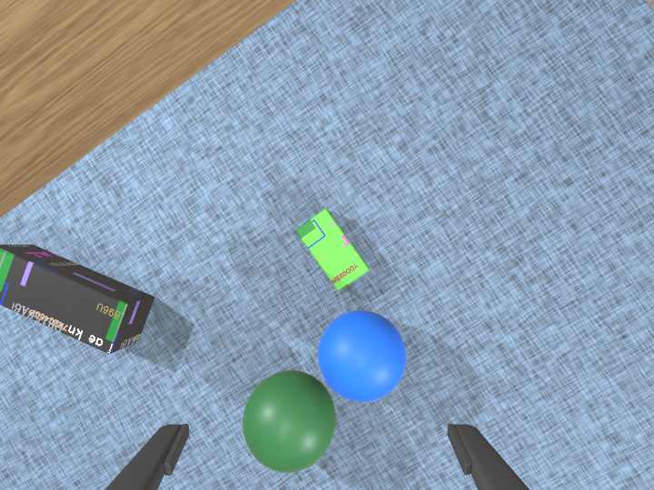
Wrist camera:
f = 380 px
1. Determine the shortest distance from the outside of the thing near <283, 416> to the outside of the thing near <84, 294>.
approx. 102 millimetres
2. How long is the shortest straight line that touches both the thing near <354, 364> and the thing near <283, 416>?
approx. 5 millimetres
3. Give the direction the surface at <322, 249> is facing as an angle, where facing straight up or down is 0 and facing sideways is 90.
approx. 0 degrees
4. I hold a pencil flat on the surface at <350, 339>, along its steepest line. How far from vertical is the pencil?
approx. 54 degrees
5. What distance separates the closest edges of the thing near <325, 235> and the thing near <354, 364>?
approx. 16 millimetres
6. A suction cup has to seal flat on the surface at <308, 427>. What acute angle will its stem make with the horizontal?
approx. 54 degrees
